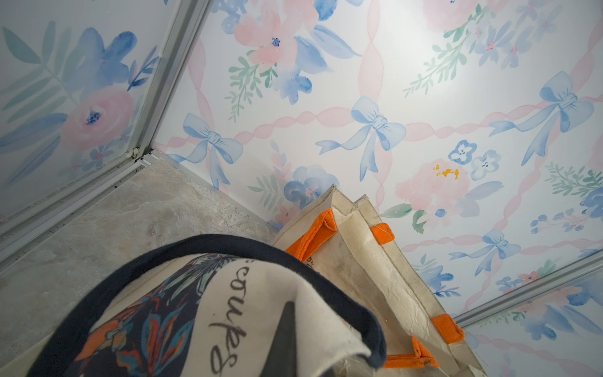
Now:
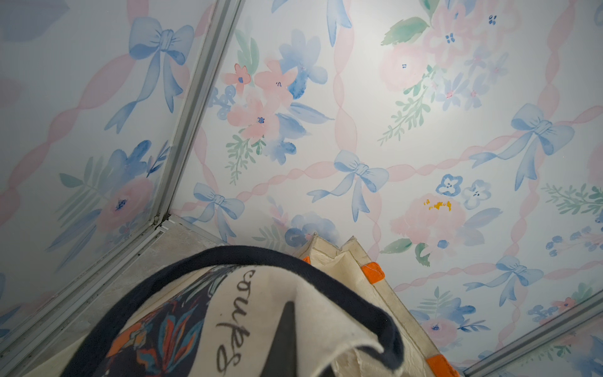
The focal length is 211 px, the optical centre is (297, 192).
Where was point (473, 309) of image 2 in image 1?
[451, 277]
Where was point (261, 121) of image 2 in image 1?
[276, 43]
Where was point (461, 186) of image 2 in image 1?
[473, 154]
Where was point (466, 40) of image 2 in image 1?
out of view
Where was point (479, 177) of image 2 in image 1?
[493, 147]
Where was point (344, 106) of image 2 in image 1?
[376, 41]
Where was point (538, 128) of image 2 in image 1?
[563, 101]
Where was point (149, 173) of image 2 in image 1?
[130, 86]
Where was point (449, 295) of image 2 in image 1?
[433, 262]
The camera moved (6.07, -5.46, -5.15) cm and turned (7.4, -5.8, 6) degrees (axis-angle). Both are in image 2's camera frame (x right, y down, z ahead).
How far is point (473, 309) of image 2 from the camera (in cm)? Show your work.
Match in image 1: (451, 277)
Lens distortion: small, but non-square pixels can throw off triangulation
Depth: about 68.4 cm
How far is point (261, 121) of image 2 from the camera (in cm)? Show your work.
Match in image 1: (276, 43)
Lens distortion: small, but non-square pixels can throw off triangulation
Depth: about 49.2 cm
